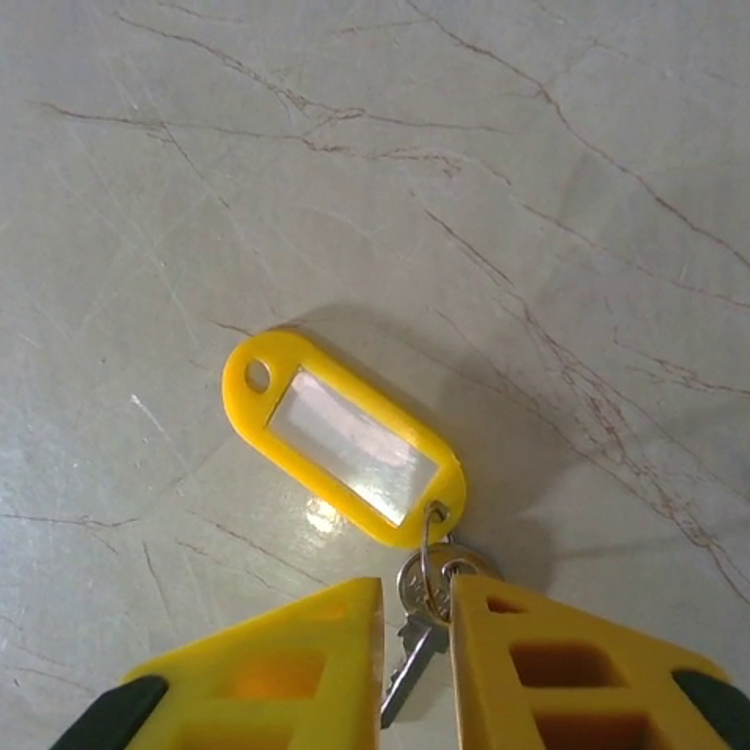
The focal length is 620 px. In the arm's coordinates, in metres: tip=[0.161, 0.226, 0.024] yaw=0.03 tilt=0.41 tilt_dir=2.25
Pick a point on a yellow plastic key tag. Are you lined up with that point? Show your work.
Yellow plastic key tag: pixel (345, 440)
Spot straight below the gripper: (433, 574)
Gap right in the image ≈ -0.016 m
Gap up in the image ≈ 0.023 m
Image right, in the arm's axes = (cos(yaw), sin(yaw)) = (cos(0.03), sin(0.03)) = (1.000, 0.030)
Image up, in the arm's axes = (-sin(yaw), cos(yaw)) = (-0.030, 1.000)
Move = gap right × image right + gap up × image up = -0.016 × (1.000, 0.030) + 0.023 × (-0.030, 1.000) = (-0.017, 0.023) m
Target = tip + move = (0.161, 0.226) + (-0.017, 0.023) = (0.144, 0.249) m
Distance to move = √((-0.017)² + 0.023²) = 0.029 m
Lined up (within 0.02 m)? 0.029 ≥ 0.02, so no
